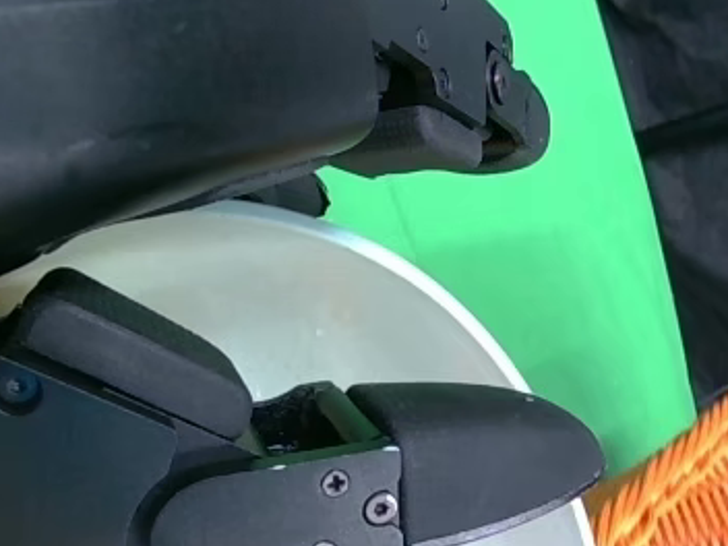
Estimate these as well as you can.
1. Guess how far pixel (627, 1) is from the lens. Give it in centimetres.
around 80.1 centimetres
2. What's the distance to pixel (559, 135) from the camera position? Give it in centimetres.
around 41.2 centimetres
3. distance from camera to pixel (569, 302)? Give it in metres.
around 0.388 metres
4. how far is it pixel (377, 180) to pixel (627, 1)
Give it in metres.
around 0.599 metres
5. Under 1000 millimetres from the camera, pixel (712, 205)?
yes
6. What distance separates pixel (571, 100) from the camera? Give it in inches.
around 16.9 inches
